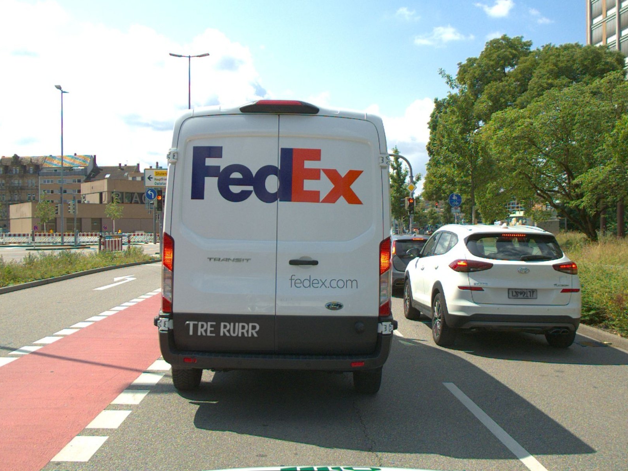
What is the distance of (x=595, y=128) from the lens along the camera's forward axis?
29.8m

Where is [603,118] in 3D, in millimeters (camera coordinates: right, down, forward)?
(14530, -5592, 32240)

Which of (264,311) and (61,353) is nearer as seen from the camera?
(264,311)

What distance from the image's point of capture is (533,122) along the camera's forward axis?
3109cm

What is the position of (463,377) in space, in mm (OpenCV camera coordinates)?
(1605, 1456, 6876)

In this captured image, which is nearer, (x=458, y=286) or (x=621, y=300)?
(x=458, y=286)

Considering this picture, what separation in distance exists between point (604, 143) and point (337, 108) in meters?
15.1

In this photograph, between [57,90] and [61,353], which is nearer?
[61,353]

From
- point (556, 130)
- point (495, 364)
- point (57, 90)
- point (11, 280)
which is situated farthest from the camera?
point (57, 90)

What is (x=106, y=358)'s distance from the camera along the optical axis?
7384mm

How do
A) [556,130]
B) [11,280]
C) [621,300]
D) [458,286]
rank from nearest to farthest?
1. [458,286]
2. [621,300]
3. [11,280]
4. [556,130]

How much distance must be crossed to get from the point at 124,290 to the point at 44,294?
1.89 metres

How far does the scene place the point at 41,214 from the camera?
67.0 metres

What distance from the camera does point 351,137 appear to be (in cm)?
528

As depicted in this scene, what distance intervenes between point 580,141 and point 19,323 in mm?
26337

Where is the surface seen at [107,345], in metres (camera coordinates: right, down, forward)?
(-2.77, 1.40, 8.44)

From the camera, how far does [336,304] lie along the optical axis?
5.05 metres

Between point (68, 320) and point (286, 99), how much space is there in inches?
272

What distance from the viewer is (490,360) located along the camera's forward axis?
25.6ft

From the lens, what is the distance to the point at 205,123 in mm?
5230

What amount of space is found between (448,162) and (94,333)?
13.2 meters

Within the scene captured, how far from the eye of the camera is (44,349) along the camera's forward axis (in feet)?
26.1

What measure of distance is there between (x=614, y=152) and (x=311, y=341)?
51.8 ft
